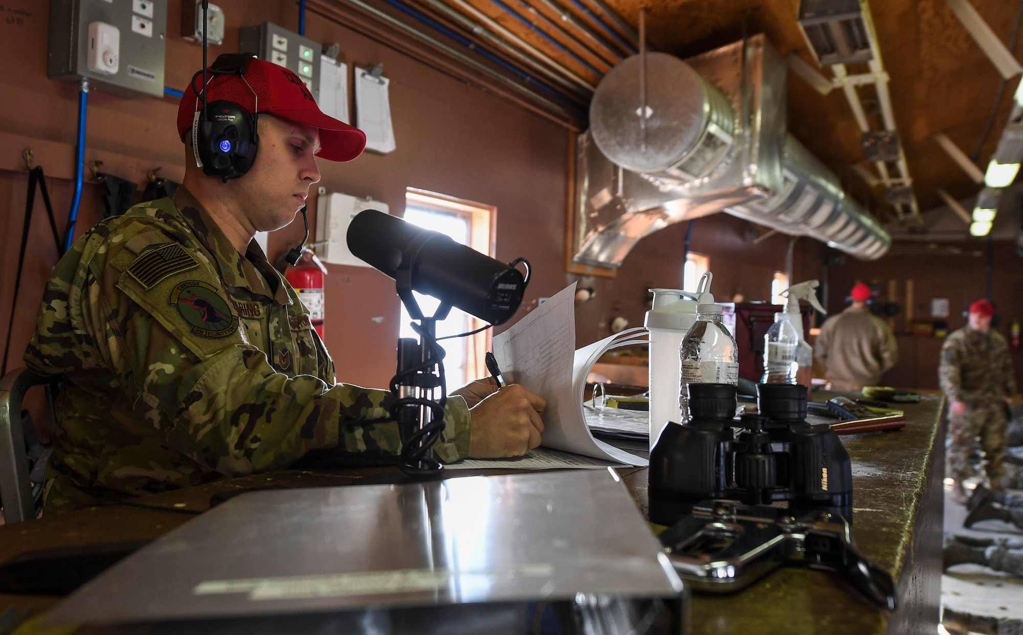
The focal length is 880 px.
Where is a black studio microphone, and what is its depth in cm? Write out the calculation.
Position in the image: (440, 265)
Edges: (348, 226), (519, 302)
Span in the image = sqrt((519 - 348)**2 + (302 - 226)**2) = 187 px
True span ~ 17.7 cm
Depth = focal length * true span / span in the image = 880 * 17.7 / 187 = 83.3 cm
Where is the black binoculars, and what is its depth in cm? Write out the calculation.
Position in the image: (749, 456)
Edges: (650, 454), (847, 458)
Span in the image = sqrt((847 - 650)**2 + (458 - 454)**2) = 197 px
True span ~ 16.8 cm
Depth = focal length * true span / span in the image = 880 * 16.8 / 197 = 75.0 cm
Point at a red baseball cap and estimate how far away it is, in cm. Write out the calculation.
Position in the image: (276, 104)
Edges: (188, 85), (364, 134)
Span in the image = sqrt((364 - 188)**2 + (134 - 85)**2) = 183 px
True span ~ 26.0 cm
Depth = focal length * true span / span in the image = 880 * 26.0 / 183 = 125.0 cm
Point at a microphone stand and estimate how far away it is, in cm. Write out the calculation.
Position in the image: (419, 379)
Edges: (415, 250), (421, 473)
Span in the image = sqrt((421 - 415)**2 + (473 - 250)**2) = 223 px
True span ~ 21.6 cm
Depth = focal length * true span / span in the image = 880 * 21.6 / 223 = 85.2 cm
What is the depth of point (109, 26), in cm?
161.1
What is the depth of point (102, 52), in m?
1.605
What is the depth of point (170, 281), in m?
0.965
